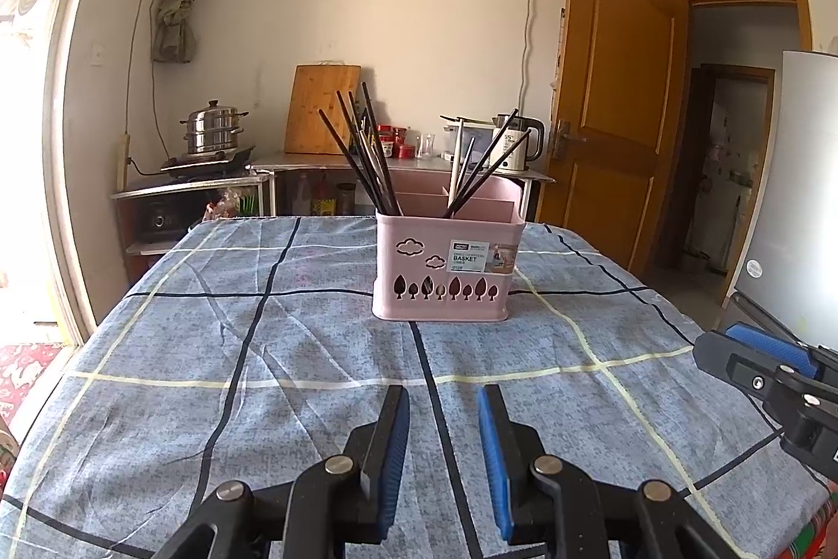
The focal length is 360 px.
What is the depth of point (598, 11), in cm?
114.3
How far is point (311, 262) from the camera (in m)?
0.46
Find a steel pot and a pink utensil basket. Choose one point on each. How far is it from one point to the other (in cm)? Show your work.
Steel pot: at (213, 127), depth ~ 110.7 cm
Pink utensil basket: at (439, 268), depth ~ 36.1 cm
Gap in the image plane ~ 114.5 cm
Depth gap = 110.7 - 36.1 = 74.6 cm
Total distance = sqrt(gap in the image plane**2 + depth gap**2) = sqrt(114.5**2 + 74.6**2) = 136.7 cm
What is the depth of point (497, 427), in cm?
9.3
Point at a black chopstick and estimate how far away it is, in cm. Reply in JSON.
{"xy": [466, 196], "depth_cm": 34.7}
